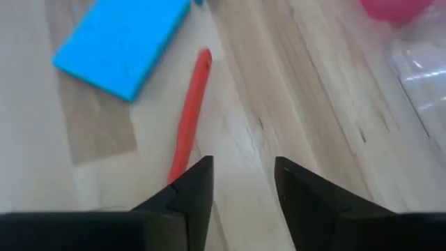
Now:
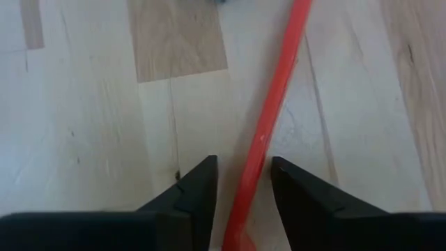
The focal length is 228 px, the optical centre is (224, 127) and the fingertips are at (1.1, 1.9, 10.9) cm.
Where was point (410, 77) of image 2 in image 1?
[262, 139]
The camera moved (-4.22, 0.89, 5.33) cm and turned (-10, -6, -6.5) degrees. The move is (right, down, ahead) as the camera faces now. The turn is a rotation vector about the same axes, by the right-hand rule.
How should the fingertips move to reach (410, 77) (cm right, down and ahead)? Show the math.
Same point in image 1: (262, 139)
Lens distortion: small
Corrected for the turn = (262, 139) rotated by (10, 6, 6.5) degrees = (288, 105)
Disparity in x = 288 - 410 = -122 px
Pixels from centre = 288 - 224 = 64 px
Depth = (focal length * move right - pixels from centre * move ahead) / disparity = (228 * (-4.22) - 64 * 5.33) / (-122) = (-962.16 - 341.12) / (-122) = -1303.28 / (-122) = 10.7 cm
Right of the camera = (x - centre x) * depth / focal length = (410 - 224) * 10.7 / 228 = 8.7 cm
Down from the camera = (y - centre y) * depth / focal length = (77 - 127) * 10.7 / 228 = -2.3 cm
Offset = (right, down, depth) - fingertips = (8.7, -2.3, 10.7) - (1.1, 1.9, 10.9) = (7.6, -4.2, -0.2) cm
Between the fingers? no
